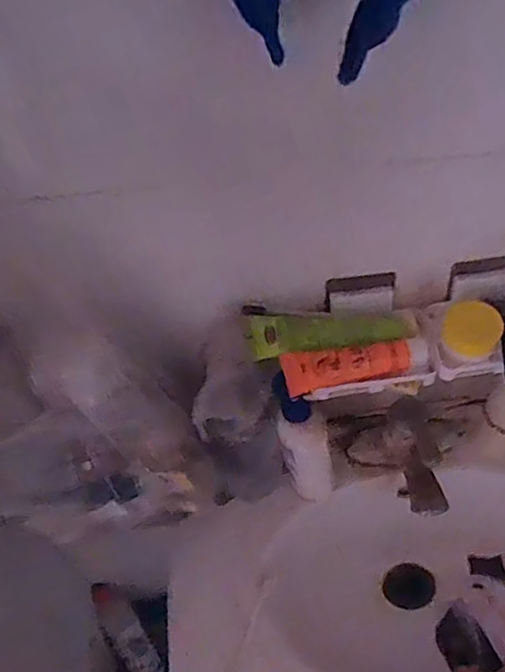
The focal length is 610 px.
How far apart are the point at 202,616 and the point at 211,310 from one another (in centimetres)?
32.4

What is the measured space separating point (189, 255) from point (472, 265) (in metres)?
0.274

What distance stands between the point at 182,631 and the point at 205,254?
0.385m

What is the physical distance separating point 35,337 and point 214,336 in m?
0.153

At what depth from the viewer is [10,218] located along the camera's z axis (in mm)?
523

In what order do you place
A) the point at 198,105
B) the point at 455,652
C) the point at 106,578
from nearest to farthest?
the point at 455,652
the point at 198,105
the point at 106,578

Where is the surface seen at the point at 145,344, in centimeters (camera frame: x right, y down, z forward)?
(-9.2, 1.4, 57.9)

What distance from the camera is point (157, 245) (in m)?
0.573

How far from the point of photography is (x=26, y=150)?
1.707 ft

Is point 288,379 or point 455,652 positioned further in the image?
point 288,379

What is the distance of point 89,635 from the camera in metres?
1.063

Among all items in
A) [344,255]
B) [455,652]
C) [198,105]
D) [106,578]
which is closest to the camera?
[455,652]

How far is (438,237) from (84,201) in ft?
1.041

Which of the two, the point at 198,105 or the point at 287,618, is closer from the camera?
the point at 198,105

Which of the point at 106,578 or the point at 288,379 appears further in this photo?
the point at 106,578

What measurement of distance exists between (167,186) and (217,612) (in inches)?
16.60

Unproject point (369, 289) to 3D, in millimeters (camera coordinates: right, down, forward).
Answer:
(117, -41, 622)

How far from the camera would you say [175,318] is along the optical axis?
58.7 centimetres

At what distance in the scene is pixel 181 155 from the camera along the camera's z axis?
558 millimetres

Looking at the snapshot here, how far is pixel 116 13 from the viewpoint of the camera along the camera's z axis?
0.513 meters

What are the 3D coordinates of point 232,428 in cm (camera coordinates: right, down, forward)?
(-1.8, 9.6, 61.2)

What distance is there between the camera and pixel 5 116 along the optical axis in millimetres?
509

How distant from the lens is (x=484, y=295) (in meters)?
0.629
